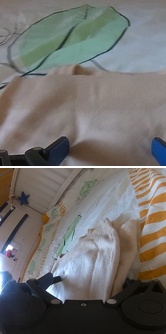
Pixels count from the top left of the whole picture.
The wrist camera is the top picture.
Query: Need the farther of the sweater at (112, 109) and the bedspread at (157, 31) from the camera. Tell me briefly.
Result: The bedspread.
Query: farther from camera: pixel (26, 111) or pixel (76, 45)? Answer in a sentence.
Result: It would be pixel (76, 45).
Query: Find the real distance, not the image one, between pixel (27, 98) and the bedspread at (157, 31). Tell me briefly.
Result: 26 cm
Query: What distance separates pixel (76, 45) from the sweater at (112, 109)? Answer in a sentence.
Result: That's roughly 14 cm.
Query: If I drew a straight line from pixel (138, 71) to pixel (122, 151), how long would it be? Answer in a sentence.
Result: I'd say 12 cm.
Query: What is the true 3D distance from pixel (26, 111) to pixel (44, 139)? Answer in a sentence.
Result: It comes to 4 cm.
